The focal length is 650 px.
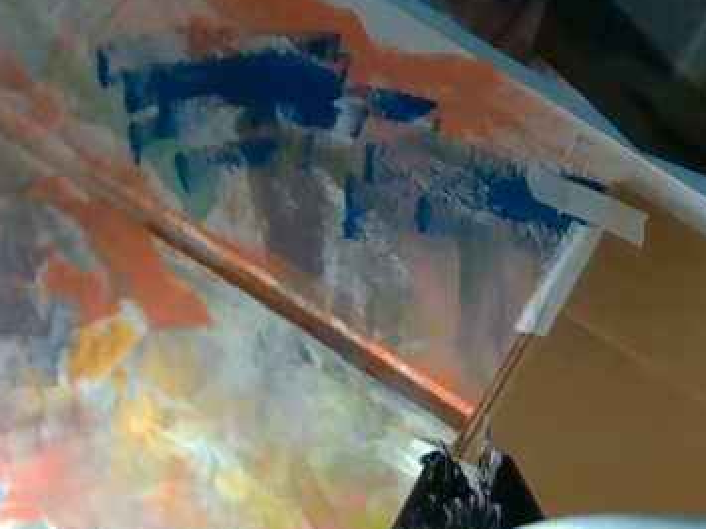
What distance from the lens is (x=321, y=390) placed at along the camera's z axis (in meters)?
0.942

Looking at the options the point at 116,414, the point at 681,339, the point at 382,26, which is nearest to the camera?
the point at 681,339

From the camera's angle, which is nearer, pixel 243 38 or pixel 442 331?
pixel 442 331

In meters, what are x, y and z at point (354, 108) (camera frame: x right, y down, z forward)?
(0.007, -0.243, 1.020)

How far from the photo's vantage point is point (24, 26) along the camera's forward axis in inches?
43.09

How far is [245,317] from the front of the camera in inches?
38.44

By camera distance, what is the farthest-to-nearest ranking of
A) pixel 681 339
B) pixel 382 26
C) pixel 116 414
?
pixel 382 26 > pixel 116 414 > pixel 681 339

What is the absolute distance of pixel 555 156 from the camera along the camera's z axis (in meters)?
0.969

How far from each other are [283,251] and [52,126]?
0.404 m

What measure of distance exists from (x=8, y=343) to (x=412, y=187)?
62.3 centimetres

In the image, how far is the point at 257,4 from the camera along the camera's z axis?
1.068m

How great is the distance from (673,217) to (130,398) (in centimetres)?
84.2

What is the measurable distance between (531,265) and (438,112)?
0.281 m

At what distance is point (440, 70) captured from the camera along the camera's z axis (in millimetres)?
1017

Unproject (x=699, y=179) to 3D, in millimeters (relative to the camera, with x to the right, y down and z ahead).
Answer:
(526, -130, 915)

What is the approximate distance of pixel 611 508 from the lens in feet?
2.793

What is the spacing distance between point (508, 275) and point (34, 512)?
0.737 meters

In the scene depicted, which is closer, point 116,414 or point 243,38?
point 116,414

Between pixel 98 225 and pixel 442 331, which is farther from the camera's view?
pixel 98 225

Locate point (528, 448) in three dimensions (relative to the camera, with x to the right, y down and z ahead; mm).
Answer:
(248, 261, 883)

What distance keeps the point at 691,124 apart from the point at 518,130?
259 mm

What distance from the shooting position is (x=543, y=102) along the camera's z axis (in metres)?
0.987

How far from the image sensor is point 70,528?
3.087 feet
